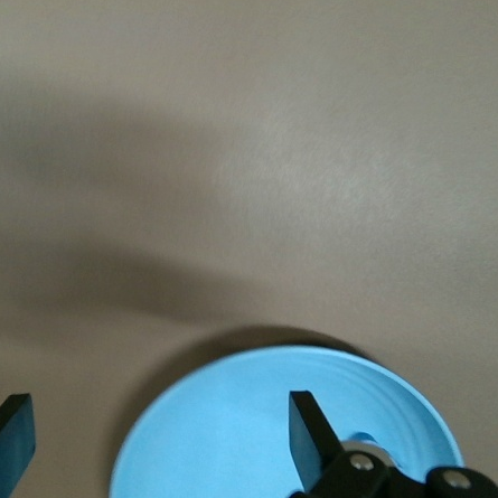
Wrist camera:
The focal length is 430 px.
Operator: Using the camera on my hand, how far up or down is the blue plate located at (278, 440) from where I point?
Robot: down: 6.8cm
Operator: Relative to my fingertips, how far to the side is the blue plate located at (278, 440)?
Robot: right: 6.3cm
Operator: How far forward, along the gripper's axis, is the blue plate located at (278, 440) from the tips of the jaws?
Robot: 8.2cm
